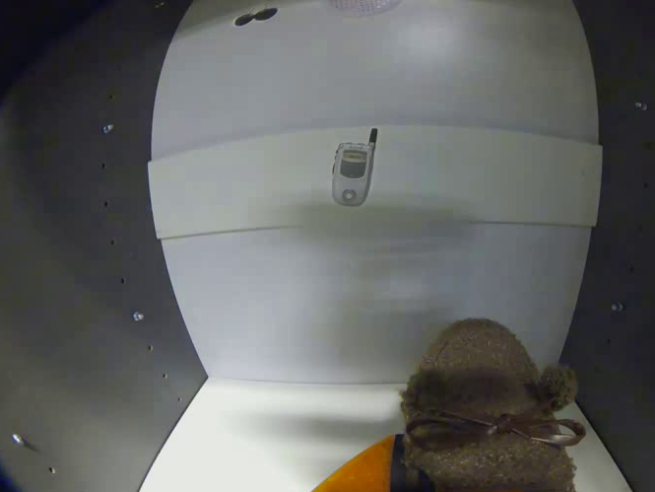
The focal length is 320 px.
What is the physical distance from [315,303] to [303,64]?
0.20 m

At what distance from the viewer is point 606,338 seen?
0.500 feet

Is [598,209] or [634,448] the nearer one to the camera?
[634,448]

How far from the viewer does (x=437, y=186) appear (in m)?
0.20

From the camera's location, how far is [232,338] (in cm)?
26.9

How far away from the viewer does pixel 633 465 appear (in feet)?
0.27

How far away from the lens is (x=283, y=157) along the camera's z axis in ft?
0.70

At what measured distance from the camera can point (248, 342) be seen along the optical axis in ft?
0.88

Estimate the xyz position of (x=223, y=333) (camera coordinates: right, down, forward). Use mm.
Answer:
(-97, 84, 270)

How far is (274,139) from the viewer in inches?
8.28

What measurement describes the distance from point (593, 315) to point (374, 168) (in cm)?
20.1

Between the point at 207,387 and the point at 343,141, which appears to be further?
the point at 207,387

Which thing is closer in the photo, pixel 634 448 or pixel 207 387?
pixel 634 448

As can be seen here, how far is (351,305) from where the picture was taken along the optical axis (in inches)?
9.28

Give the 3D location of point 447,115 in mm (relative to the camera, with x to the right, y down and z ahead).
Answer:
(71, -101, 187)

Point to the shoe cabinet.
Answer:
[71, 322]

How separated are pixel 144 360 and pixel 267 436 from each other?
11.8cm

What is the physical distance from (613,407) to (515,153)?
216mm
